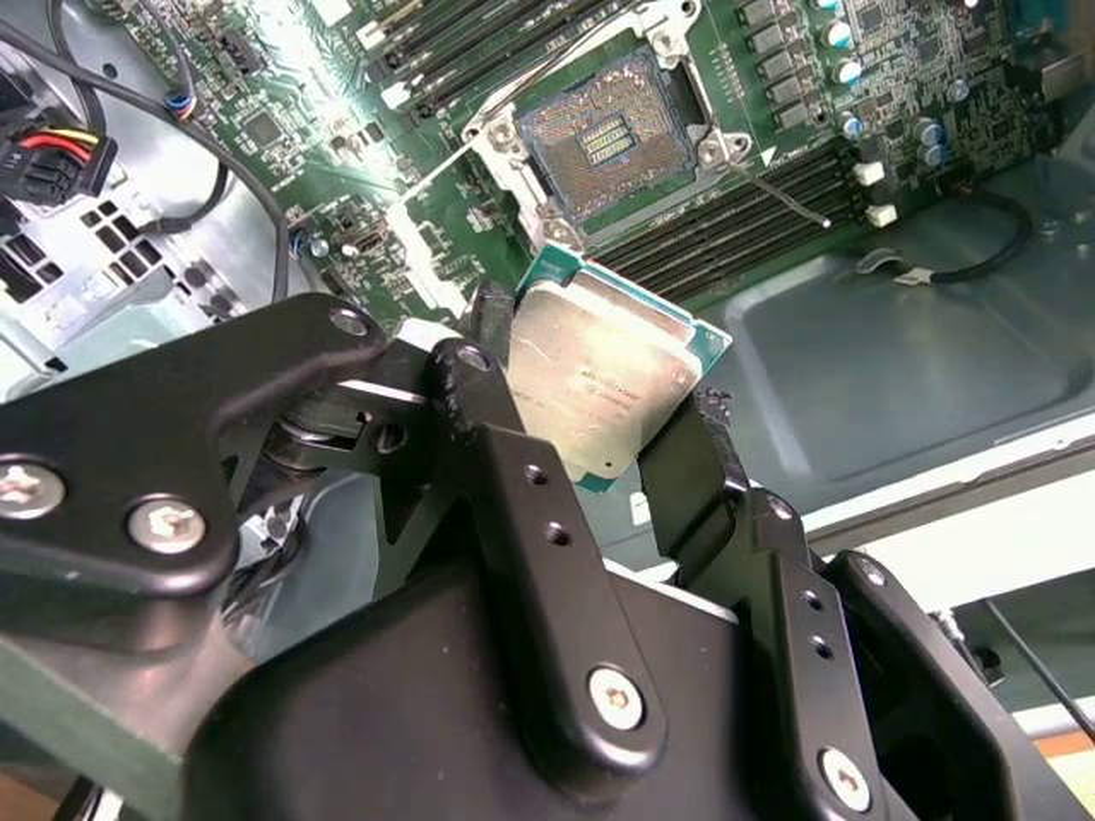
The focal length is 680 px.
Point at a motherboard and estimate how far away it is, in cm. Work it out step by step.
Location: (693, 144)
Opposite edges: (247, 163), (1015, 163)
Apparent size = 1015 - 247 = 768 px
Physical size: about 32.1 cm
Depth = focal length * physical size / apparent size = 680 * 32.1 / 768 = 28.4 cm
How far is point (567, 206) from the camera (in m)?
0.290
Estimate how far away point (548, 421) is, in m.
0.152
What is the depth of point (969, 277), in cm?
24.9
